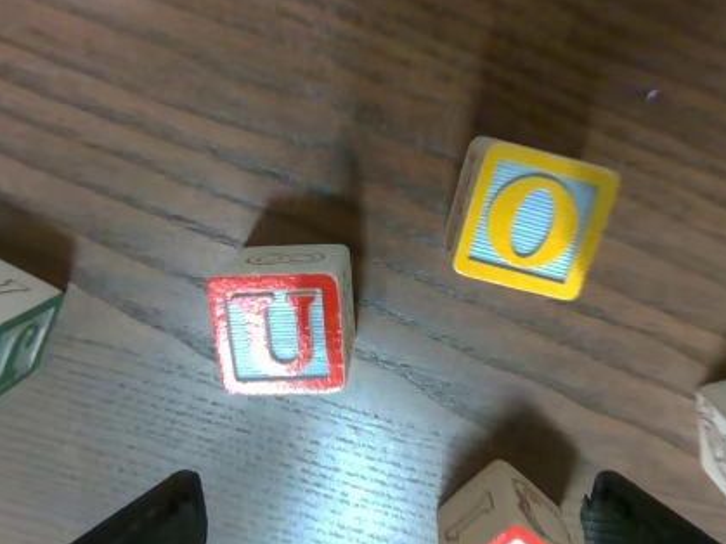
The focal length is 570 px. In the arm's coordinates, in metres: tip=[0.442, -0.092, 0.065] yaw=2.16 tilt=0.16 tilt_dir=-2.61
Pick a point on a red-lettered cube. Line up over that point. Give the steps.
Red-lettered cube: pixel (279, 297)
Where the gripper would land: (385, 347)
Offset right in the image ≈ -0.025 m
Offset up in the image ≈ 0.024 m
Image right, in the arm's axes = (cos(yaw), sin(yaw)) = (cos(2.16), sin(2.16)) = (-0.556, 0.831)
Image up, in the arm's axes = (-sin(yaw), cos(yaw)) = (-0.831, -0.556)
Move = offset right * image right + offset up * image up = -0.025 * (-0.556, 0.831) + 0.024 * (-0.831, -0.556) = (-0.006, -0.034) m
Goal = tip + move = (0.442, -0.092) + (-0.006, -0.034) = (0.436, -0.126) m
Length of the move = sqrt((-0.006)^2 + (-0.034)^2) = 0.035 m
Already lined up (within 0.02 m)? 0.035 >= 0.02, so no
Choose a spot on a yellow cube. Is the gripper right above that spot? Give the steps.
Yellow cube: pixel (534, 194)
Where the gripper would land: (385, 347)
Offset right in the image ≈ 0.031 m
Offset up in the image ≈ 0.048 m
Image right, in the arm's axes = (cos(yaw), sin(yaw)) = (cos(2.16), sin(2.16)) = (-0.556, 0.831)
Image up, in the arm's axes = (-sin(yaw), cos(yaw)) = (-0.831, -0.556)
Move = offset right * image right + offset up * image up = 0.031 * (-0.556, 0.831) + 0.048 * (-0.831, -0.556) = (-0.057, -0.001) m
Goal = tip + move = (0.442, -0.092) + (-0.057, -0.001) = (0.385, -0.093) m
Length of the move = sqrt((-0.057)^2 + (-0.001)^2) = 0.057 m
Lined up (within 0.02 m)? 0.057 >= 0.02, so no
